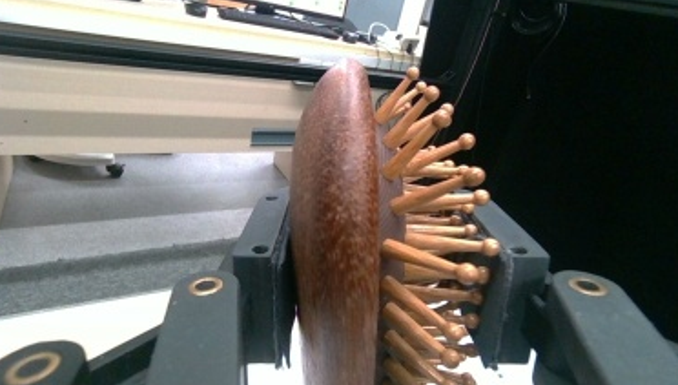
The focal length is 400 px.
whether the surface at [250, 170] is farther from the viewer than the surface at [600, 134]
Answer yes or no.
=> Yes
Measure how far the surface at [565, 156] and the surface at [576, 26] are from each other. Use mm. A rough figure will do.
=> Approx. 368 mm
How much distance separates the camera from the surface at [565, 156] in mm? A rough figure will do.
=> Approx. 1198 mm
Which is at a greater distance from the camera, the surface at [225, 187] or the surface at [571, 263]?
=> The surface at [225, 187]
Give the depth of the surface at [600, 157] relative to the camera. Use mm. A rough figure will do.
=> Approx. 1114 mm
Tell me the distance between the camera and the surface at [576, 26]. Use mm. A rough figure will do.
=> Approx. 1133 mm
Judging from the image, how far is the surface at [600, 134] from the surface at [250, 170] in mm? A rough figure will do.
=> Approx. 1494 mm
